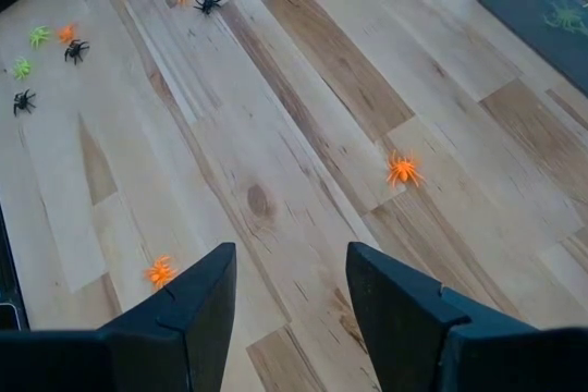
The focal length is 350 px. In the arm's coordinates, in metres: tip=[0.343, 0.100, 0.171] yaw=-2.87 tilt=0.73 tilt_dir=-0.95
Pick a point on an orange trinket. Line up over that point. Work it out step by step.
Orange trinket: pixel (404, 168)
Spot straight below the gripper: (345, 289)
Gap right in the picture ≈ 0.054 m
Gap up in the picture ≈ 0.096 m
Picture right, in the arm's axes = (cos(yaw), sin(yaw)) = (cos(-2.87), sin(-2.87)) = (-0.963, -0.268)
Picture up, in the arm's axes = (-sin(yaw), cos(yaw)) = (0.268, -0.963)
Move = gap right × picture right + gap up × picture up = 0.054 × (-0.963, -0.268) + 0.096 × (0.268, -0.963) = (-0.026, -0.107) m
New position = tip + move = (0.343, 0.100) + (-0.026, -0.107) = (0.317, -0.007) m
Length of the move = √((-0.026)² + (-0.107)²) = 0.110 m
Lined up before the move (within 0.02 m)? 0.110 ≥ 0.02, so no
